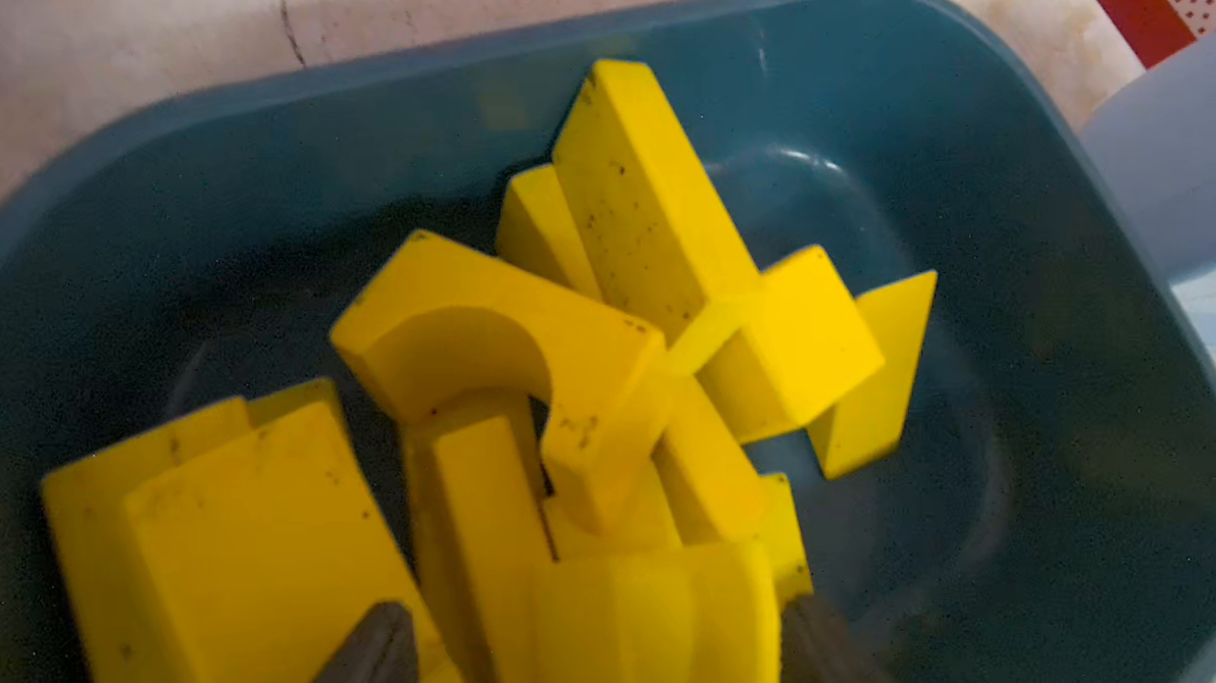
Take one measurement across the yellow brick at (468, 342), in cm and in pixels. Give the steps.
True size ≈ 6.3 cm
Edge pixels: (367, 286), (653, 445)
Size in pixels = √((653 − 367)² + (445 − 286)²) = 327 px
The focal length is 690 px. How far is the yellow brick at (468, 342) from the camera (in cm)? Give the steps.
Distance = focal length × true size / size in pixels = 690 × 6.3 / 327 = 13.3 cm
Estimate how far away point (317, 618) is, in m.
0.097
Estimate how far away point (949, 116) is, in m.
0.204
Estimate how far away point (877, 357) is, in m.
0.147
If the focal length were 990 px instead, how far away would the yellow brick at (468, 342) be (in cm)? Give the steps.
Distance = focal length × true size / size in pixels = 990 × 6.3 / 327 = 19.1 cm
